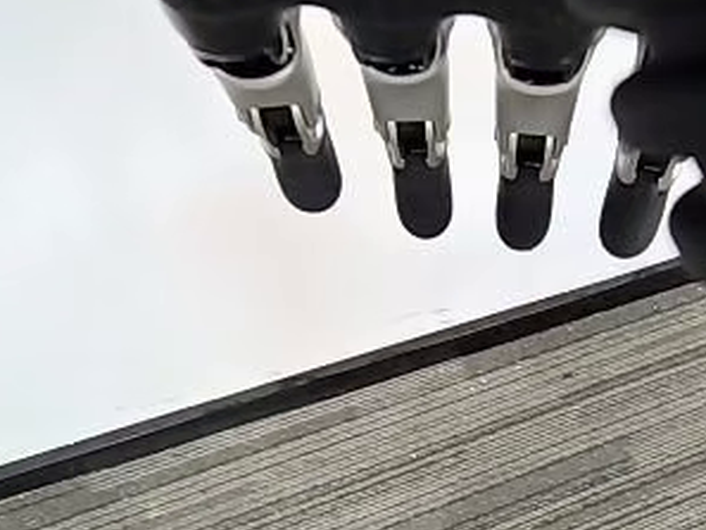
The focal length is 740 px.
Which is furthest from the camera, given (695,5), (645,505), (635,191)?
(645,505)

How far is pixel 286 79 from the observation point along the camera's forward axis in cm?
15.4

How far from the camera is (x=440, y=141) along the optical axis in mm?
180

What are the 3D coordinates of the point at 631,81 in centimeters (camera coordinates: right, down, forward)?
(2.3, -1.5, 6.4)

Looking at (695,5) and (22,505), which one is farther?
(22,505)

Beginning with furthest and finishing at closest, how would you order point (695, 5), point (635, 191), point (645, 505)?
1. point (645, 505)
2. point (635, 191)
3. point (695, 5)

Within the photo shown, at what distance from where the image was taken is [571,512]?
56.0cm

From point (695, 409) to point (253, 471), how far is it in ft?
1.226

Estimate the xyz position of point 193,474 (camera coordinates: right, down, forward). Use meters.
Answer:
(-0.122, 0.161, 0.578)

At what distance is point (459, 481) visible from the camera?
57.2 cm

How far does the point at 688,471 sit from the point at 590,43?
0.546 m

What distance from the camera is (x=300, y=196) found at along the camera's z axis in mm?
195

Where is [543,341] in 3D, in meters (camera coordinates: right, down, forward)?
(0.162, 0.063, 0.622)

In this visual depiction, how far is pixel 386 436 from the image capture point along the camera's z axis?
0.588 m

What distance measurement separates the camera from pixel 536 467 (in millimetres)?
576

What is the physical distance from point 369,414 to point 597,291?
215 millimetres

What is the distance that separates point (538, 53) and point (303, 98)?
0.052 m

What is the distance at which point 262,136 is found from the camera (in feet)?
0.569

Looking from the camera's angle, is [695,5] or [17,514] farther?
[17,514]

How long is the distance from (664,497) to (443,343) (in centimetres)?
22.6

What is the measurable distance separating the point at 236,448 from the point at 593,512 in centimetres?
29.0

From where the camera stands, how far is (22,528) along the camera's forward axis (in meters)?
0.564
